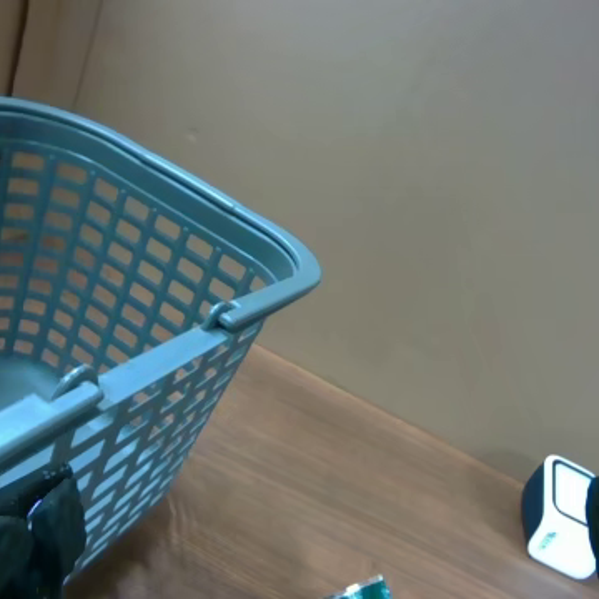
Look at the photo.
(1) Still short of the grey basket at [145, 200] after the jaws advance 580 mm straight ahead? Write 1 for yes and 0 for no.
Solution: 0
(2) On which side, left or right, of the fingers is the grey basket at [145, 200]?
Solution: left
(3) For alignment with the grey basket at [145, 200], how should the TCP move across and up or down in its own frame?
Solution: left by 175 mm / down by 57 mm
